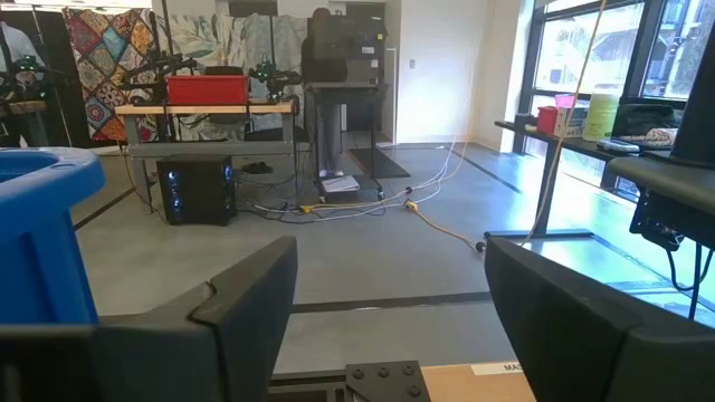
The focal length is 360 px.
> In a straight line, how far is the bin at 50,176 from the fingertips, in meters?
About 0.162 meters from the bin at 50,176.
